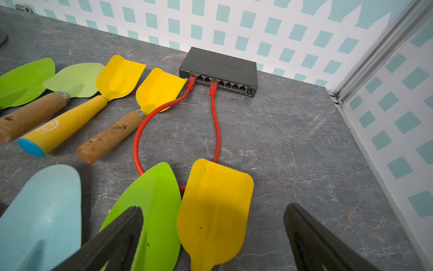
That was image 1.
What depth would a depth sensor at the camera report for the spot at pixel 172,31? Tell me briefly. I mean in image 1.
The depth of the spot at pixel 172,31 is 41.5 centimeters.
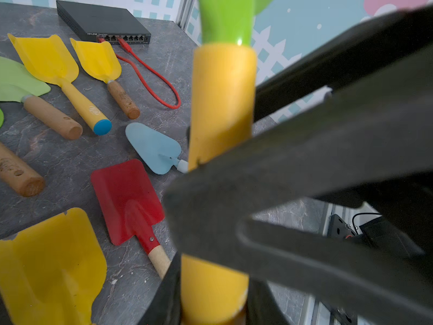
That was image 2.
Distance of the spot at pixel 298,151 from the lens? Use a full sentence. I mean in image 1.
From the lens, the spot at pixel 298,151 is about 25.2 centimeters away.
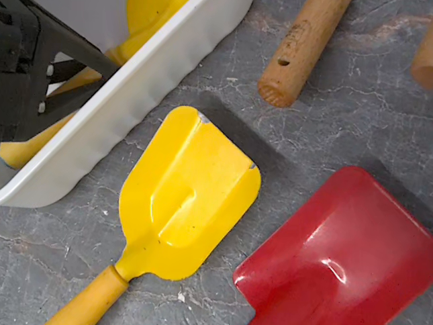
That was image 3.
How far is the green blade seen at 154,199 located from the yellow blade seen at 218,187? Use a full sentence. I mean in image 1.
As the crow flies, the green blade seen at 154,199 to the yellow blade seen at 218,187 is 7.0 centimeters.
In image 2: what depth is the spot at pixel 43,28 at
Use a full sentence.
The scene depth at the spot at pixel 43,28 is 32.4 centimeters.
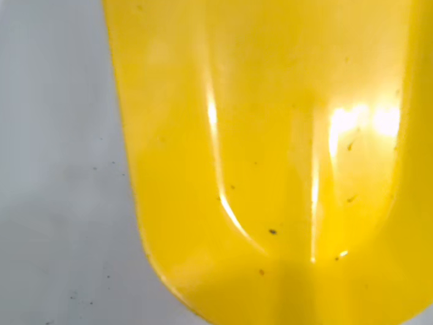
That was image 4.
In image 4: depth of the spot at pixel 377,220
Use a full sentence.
Looking through the camera, the spot at pixel 377,220 is about 8.4 centimeters away.
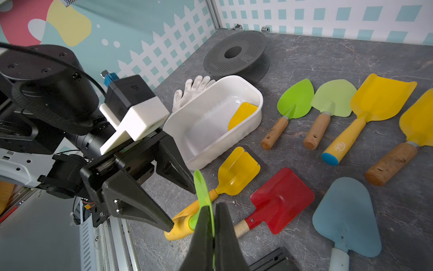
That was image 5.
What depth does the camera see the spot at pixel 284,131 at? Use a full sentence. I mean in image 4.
From the lens, the spot at pixel 284,131 is about 8.6 centimeters away.
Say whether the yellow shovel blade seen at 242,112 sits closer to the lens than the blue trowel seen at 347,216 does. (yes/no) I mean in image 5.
no
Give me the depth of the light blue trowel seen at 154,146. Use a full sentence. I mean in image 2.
The depth of the light blue trowel seen at 154,146 is 29.2 centimeters.
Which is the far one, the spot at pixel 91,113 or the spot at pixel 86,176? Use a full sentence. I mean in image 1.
Of the two, the spot at pixel 91,113 and the spot at pixel 86,176, the farther is the spot at pixel 91,113.
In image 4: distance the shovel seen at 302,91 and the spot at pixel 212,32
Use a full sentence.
The straight-line distance between the shovel seen at 302,91 and the spot at pixel 212,32 is 2.0 centimeters.
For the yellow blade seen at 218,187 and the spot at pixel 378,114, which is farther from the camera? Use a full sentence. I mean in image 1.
Measured from the camera, the farther of the yellow blade seen at 218,187 and the spot at pixel 378,114 is the spot at pixel 378,114.
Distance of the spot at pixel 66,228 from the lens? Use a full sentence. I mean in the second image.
The range from the camera to the spot at pixel 66,228 is 17.7 centimeters.
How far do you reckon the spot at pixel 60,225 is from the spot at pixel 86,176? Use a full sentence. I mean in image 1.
The direct distance between the spot at pixel 60,225 and the spot at pixel 86,176 works out to 4.9 centimeters.
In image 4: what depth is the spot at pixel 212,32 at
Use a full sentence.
The scene depth at the spot at pixel 212,32 is 8.6 centimeters.
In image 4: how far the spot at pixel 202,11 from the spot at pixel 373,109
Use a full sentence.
The Euclidean distance from the spot at pixel 202,11 to the spot at pixel 373,109 measures 3.8 centimeters.
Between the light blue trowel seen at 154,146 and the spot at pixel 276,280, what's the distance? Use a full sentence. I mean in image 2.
The estimated distance from the spot at pixel 276,280 to the light blue trowel seen at 154,146 is 27.7 centimeters.
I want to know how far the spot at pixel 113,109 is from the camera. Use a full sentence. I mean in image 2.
The camera is separated from the spot at pixel 113,109 by 30.4 centimeters.
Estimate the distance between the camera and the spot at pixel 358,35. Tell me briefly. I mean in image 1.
The spot at pixel 358,35 sits 35.6 centimeters from the camera.
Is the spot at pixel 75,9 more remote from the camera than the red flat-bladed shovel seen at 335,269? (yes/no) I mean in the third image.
yes
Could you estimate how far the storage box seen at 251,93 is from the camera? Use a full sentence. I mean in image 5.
The camera sees the storage box seen at 251,93 at a depth of 38.0 centimeters.
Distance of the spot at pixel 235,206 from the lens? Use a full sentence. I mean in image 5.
The z-distance from the camera to the spot at pixel 235,206 is 29.4 centimeters.
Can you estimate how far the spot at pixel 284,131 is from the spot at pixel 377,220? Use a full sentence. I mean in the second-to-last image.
The actual distance between the spot at pixel 377,220 and the spot at pixel 284,131 is close to 2.7 centimeters.
